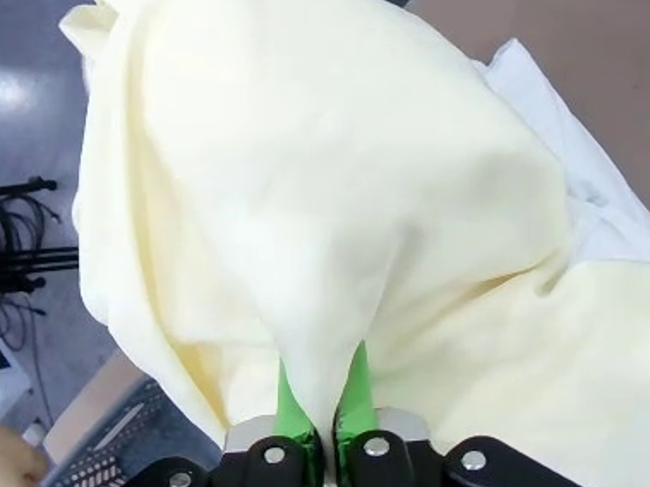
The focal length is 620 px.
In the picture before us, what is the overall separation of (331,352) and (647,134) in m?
0.462

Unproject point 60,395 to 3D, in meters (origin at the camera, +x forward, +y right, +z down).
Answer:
(1.744, -0.797, 0.475)

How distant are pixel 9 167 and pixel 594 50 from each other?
69.11 inches

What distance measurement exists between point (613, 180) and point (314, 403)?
385 mm

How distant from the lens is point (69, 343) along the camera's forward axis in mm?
1718

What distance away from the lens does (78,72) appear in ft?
5.404

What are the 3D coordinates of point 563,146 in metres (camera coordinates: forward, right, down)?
(0.425, 0.173, -0.068)

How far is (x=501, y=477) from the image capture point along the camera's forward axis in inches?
3.70

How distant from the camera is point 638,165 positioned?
48.4cm

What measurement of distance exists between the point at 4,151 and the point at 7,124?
0.286 feet

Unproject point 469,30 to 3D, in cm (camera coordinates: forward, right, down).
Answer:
(51.5, 12.8, -18.6)

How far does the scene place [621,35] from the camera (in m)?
0.478

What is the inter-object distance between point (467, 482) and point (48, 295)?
184.3 cm

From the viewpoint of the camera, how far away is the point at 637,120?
1.580 feet

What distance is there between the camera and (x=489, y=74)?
421 mm

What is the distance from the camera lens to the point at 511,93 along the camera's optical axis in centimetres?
42.0

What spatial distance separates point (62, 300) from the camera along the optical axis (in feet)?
5.621
